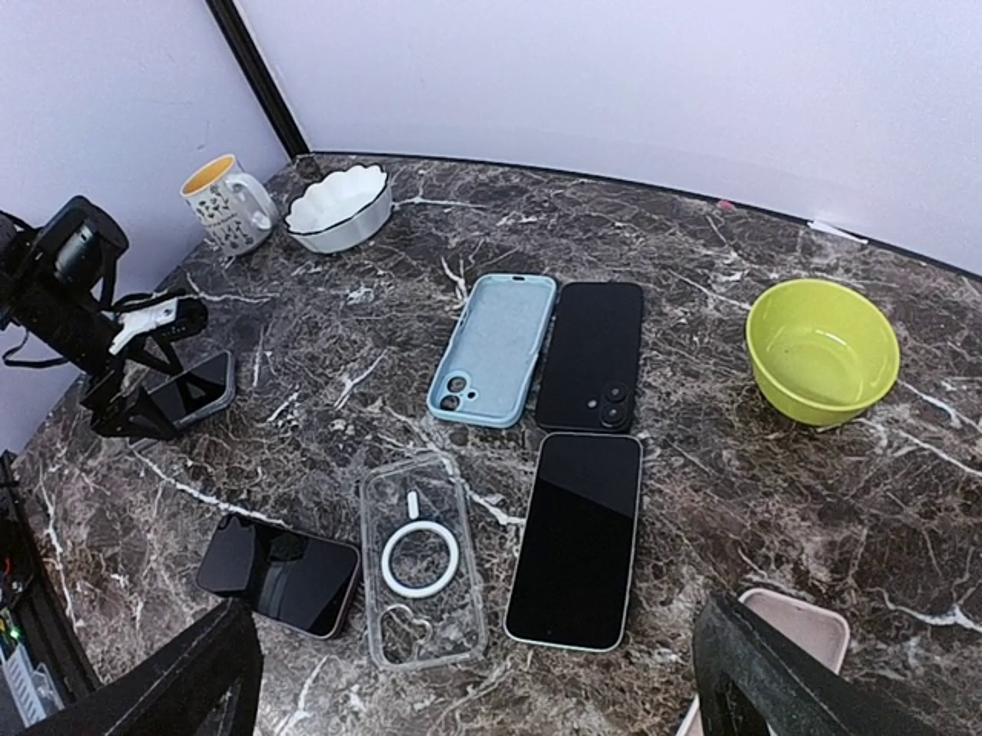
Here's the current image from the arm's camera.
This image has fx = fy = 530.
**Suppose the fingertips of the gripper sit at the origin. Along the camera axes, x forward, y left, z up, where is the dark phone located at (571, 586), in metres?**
(0.199, -0.056, -0.078)

